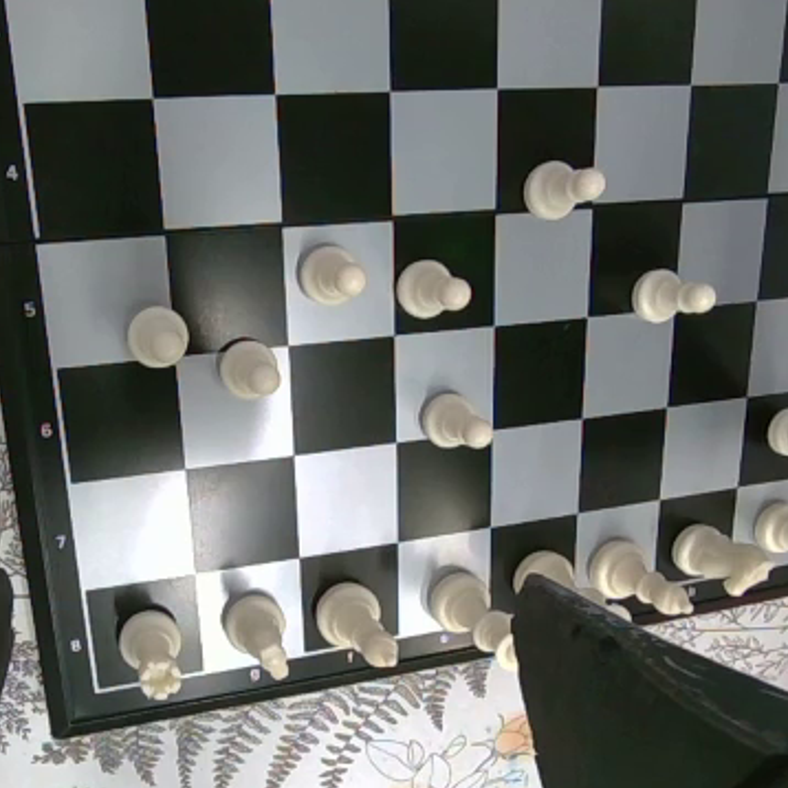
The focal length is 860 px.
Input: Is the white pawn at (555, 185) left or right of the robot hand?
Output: Right.
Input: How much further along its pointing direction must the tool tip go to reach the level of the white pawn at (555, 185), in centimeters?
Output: 13.5 cm.
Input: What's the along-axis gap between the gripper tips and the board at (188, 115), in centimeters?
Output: 12.8 cm.
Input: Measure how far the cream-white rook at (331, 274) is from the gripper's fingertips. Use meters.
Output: 0.107 m.
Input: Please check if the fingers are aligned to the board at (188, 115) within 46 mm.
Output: Yep.
